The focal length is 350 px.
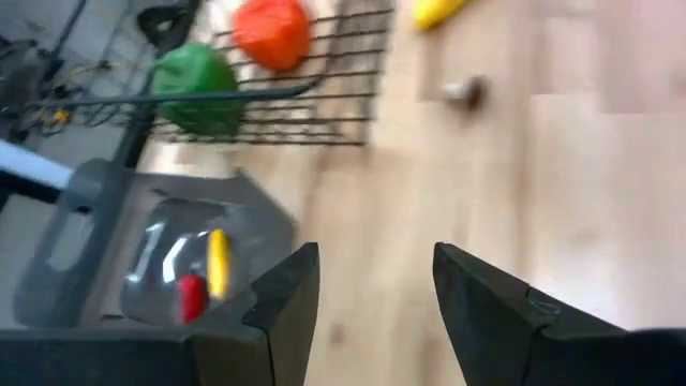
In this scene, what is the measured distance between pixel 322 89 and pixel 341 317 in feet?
0.703

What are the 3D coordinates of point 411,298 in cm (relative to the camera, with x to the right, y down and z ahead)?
(4.6, 7.3, 24.6)

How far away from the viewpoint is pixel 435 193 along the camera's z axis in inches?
10.54

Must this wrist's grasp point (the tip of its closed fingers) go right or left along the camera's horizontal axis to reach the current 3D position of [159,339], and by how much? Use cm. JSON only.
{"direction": "left", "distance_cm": 2.9}

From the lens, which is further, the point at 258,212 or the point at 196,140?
the point at 196,140

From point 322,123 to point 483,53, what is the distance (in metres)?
0.154

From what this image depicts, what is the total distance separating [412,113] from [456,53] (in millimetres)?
69

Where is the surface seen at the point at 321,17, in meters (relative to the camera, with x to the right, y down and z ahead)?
(-0.027, -0.195, 0.378)

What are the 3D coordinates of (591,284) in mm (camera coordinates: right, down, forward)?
(152, 55, 213)

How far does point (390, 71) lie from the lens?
1.061 ft

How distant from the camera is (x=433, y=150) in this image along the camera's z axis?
280 millimetres

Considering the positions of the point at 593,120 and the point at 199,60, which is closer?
the point at 593,120

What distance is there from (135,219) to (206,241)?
0.092 meters

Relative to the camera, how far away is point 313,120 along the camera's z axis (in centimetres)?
33.1

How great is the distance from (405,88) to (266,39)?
13.7 cm

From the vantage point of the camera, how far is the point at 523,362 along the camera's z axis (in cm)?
6.2

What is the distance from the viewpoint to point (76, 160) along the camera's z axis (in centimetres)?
191.6

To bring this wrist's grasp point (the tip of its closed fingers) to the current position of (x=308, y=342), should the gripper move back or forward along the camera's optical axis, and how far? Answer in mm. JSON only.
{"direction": "back", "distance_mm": 20}

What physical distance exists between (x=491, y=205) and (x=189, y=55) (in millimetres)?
286

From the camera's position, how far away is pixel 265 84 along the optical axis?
37.4 centimetres

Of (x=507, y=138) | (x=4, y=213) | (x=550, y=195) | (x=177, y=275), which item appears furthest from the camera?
(x=4, y=213)

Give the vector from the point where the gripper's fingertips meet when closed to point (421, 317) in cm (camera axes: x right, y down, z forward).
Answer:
(4.2, 6.5, 13.0)

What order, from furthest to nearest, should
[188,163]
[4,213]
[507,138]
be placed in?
1. [4,213]
2. [188,163]
3. [507,138]

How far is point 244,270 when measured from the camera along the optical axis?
11.70 inches

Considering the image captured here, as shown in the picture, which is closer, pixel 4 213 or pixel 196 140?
pixel 196 140

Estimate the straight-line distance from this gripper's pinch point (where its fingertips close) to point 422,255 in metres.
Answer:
0.154

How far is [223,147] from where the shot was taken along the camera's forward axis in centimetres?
36.3
